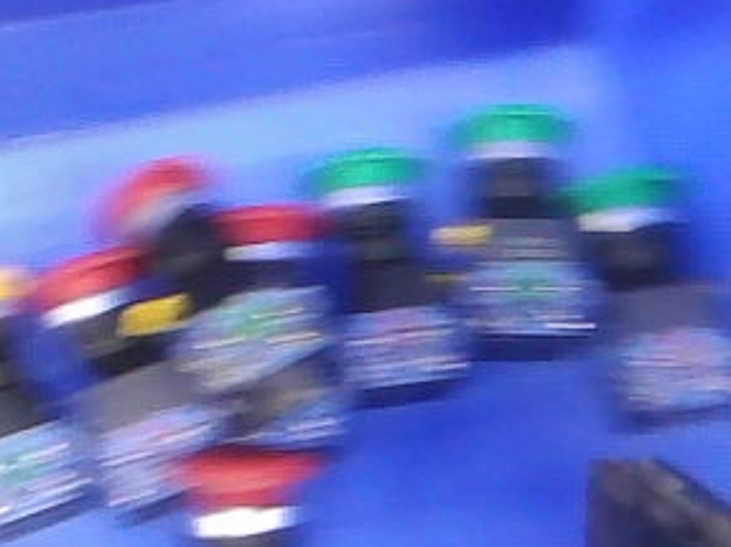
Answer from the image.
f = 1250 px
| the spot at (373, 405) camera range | 39.2 centimeters |
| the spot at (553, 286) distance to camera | 38.6 centimeters |
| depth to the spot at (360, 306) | 37.6 centimeters |
